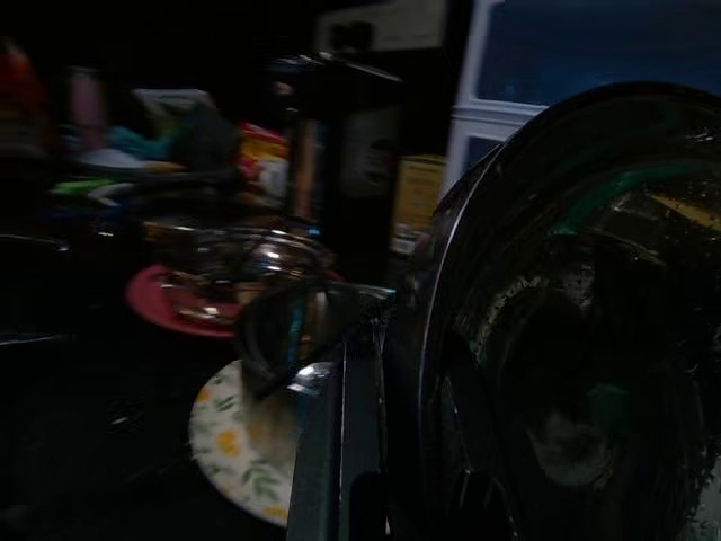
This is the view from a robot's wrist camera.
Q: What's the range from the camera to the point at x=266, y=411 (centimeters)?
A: 24.9 cm
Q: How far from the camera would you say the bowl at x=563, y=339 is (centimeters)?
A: 14.5 cm
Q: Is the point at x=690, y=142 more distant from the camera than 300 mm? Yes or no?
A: no
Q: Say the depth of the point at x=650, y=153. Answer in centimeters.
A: 12.5 cm
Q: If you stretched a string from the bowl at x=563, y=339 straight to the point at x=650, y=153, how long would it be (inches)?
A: 2.4 in
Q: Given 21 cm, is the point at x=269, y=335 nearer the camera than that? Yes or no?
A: no
